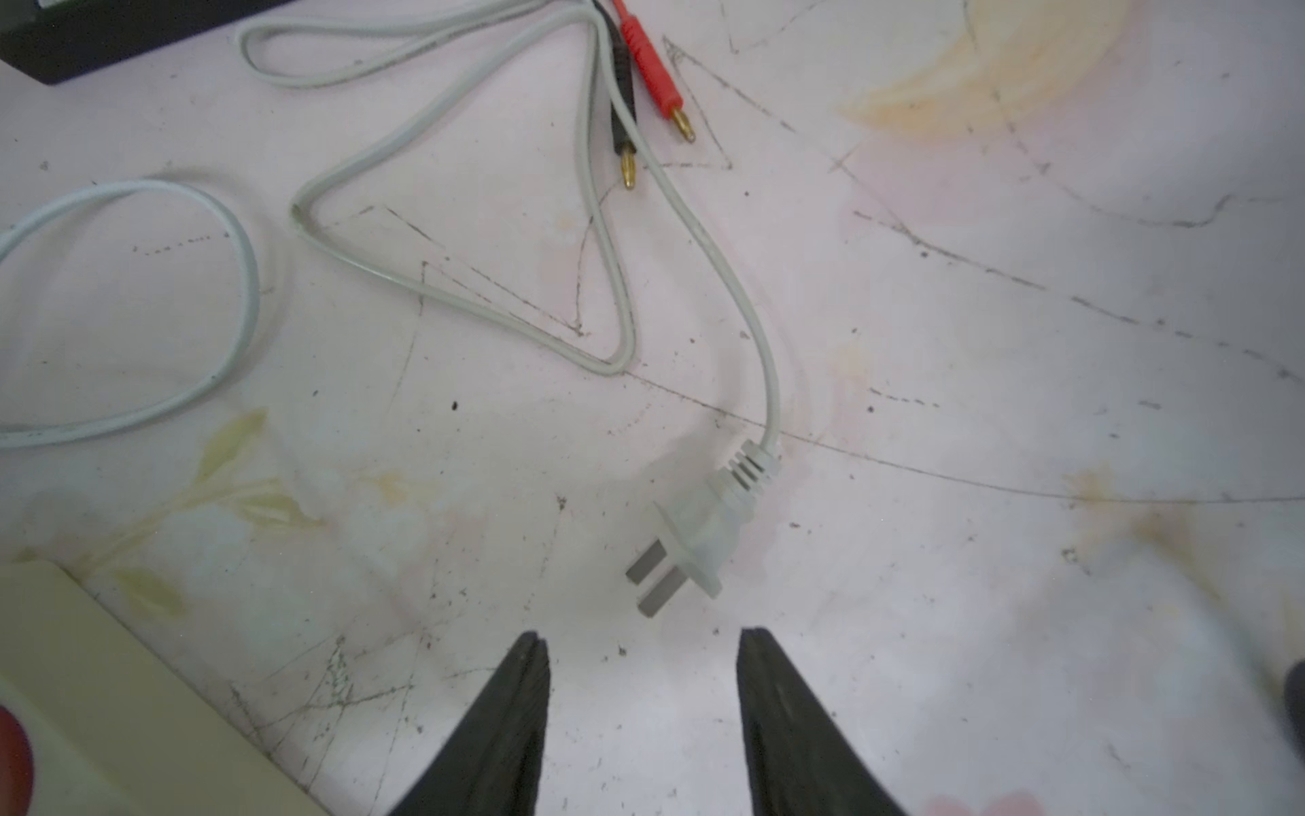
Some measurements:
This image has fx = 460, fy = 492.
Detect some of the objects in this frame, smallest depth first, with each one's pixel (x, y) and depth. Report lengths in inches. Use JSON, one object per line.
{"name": "red banana plug", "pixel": [660, 85], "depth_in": 5.9}
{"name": "black object", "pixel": [622, 58], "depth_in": 6.0}
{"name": "white cable", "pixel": [427, 32], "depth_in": 6.3}

